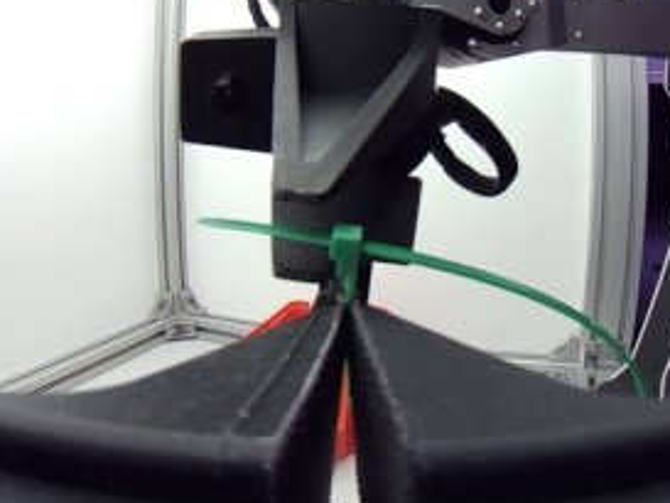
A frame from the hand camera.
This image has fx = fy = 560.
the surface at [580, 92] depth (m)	0.70
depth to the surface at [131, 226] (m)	0.91
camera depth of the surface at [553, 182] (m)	0.74
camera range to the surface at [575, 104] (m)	0.70
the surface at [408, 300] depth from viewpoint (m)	0.86
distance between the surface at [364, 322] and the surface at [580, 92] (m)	0.72
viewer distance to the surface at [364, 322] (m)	0.10
